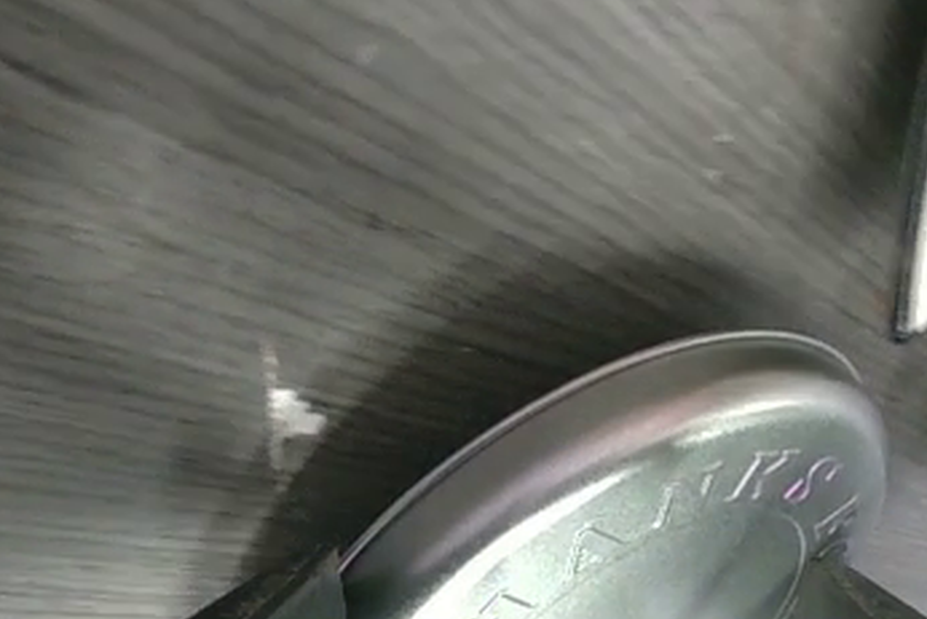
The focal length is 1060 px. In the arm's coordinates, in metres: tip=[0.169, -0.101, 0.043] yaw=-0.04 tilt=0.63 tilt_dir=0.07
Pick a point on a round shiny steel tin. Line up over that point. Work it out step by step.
Round shiny steel tin: pixel (574, 593)
Where the gripper would land: (547, 545)
Error right in the image ≈ 0.005 m
Error up in the image ≈ -0.017 m
Image right, in the arm's axes = (cos(yaw), sin(yaw)) = (cos(-0.04), sin(-0.04)) = (0.999, -0.040)
Image up, in the arm's axes = (-sin(yaw), cos(yaw)) = (0.040, 0.999)
Move = error right × image right + error up × image up = 0.005 × (0.999, -0.040) + (-0.017) × (0.040, 0.999) = (0.004, -0.017) m
Goal = tip + move = (0.169, -0.101) + (0.004, -0.017) = (0.173, -0.118) m
Distance to move = √(0.004² + (-0.017)²) = 0.017 m
Lined up before the move (within 0.02 m)? 0.017 < 0.02, so yes
